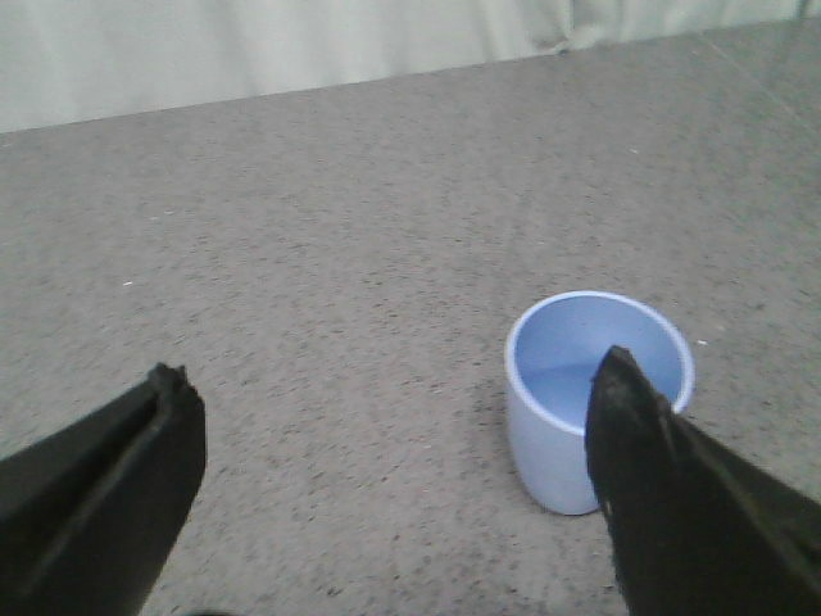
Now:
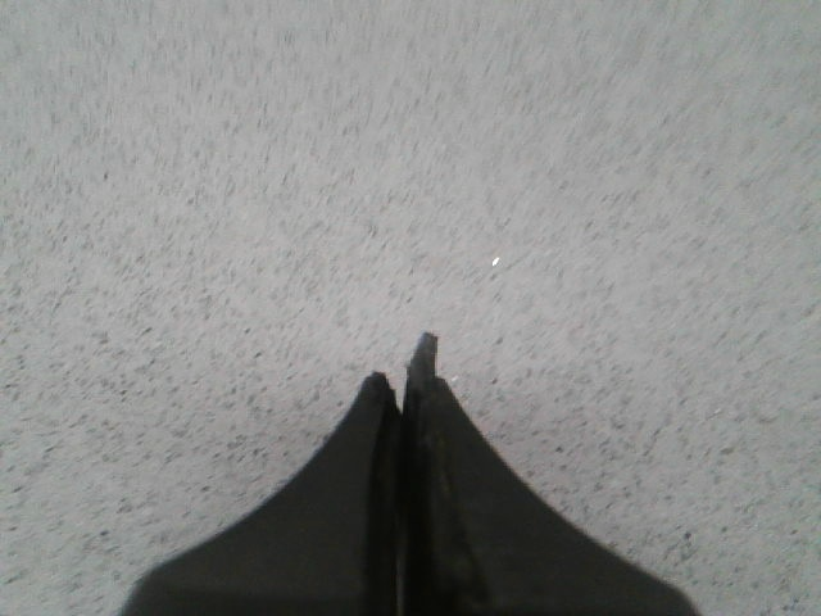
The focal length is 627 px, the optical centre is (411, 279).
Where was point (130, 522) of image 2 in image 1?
out of view
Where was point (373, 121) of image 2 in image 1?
[273, 364]
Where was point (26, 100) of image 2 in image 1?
out of view
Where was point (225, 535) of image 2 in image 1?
on the gripper
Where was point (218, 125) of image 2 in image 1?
hidden
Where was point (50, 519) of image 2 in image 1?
out of view
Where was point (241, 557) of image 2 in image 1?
on the gripper
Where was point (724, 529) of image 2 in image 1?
out of view
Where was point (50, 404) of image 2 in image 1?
out of view
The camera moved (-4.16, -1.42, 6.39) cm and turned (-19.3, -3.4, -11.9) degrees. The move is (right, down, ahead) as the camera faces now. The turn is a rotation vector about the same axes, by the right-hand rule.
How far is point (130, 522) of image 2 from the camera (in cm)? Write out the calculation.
In image 1: out of view, so can't triangulate
Estimated depth ≈ 26.5 cm
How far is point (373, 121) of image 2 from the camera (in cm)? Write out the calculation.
In image 1: (273, 364)
Lens distortion: small
With the camera's turn undone = (273, 364) rotated by (19.3, 3.4, 11.9) degrees = (317, 125)
Disparity in x = 317 − 373 = -56 px
Pixels from centre = 317 − 411 = -94 px
Depth = (focal length × move right − pixels from centre × move ahead) / disparity = (627 × (-4.16) − (-94) × 6.39) / (-56) = (-2608.32 − (-600.66)) / (-56) = -2007.66 / (-56) = 35.9 cm
